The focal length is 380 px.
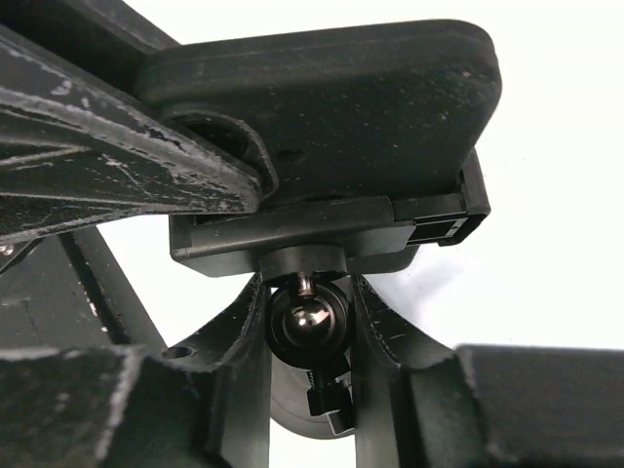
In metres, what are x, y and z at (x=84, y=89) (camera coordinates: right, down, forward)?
(-0.040, -0.025, 0.065)

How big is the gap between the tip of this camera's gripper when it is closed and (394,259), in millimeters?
37

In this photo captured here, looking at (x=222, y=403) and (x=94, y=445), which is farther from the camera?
(x=222, y=403)

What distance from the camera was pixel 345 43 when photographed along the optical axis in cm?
6.8

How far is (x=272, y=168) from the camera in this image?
0.09 m

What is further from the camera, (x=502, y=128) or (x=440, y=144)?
(x=502, y=128)

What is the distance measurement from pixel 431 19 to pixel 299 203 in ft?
0.19

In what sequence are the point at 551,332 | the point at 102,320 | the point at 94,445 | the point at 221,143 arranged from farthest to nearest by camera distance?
the point at 102,320, the point at 551,332, the point at 221,143, the point at 94,445

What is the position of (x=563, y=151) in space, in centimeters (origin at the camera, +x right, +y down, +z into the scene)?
(18.3, -6.3, 27.9)

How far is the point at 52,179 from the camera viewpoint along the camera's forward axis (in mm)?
81

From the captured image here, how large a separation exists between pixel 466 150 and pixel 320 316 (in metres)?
0.06

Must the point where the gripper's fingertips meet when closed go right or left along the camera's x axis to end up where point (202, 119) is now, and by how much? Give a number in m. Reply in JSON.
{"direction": "left", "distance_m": 0.021}

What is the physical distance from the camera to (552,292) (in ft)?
0.84

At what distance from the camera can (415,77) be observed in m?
0.07

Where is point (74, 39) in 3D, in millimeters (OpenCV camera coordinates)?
(-46, -38, 72)

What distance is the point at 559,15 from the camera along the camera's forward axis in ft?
1.02

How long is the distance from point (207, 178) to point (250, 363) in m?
0.04

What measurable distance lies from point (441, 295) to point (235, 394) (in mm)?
233

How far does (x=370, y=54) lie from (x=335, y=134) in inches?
0.74

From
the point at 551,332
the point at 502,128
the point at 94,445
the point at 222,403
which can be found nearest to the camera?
the point at 94,445

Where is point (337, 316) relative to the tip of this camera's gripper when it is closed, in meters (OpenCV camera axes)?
(0.008, 0.008, -0.031)

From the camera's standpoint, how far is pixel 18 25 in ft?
0.23

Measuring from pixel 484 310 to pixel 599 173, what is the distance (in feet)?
0.42

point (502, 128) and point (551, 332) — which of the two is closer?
point (551, 332)

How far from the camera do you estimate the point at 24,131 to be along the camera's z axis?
0.217 feet

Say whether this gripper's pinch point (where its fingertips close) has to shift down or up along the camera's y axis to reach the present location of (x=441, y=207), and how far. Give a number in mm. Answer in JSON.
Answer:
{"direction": "up", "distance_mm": 25}

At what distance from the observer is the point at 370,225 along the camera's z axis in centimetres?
10.9
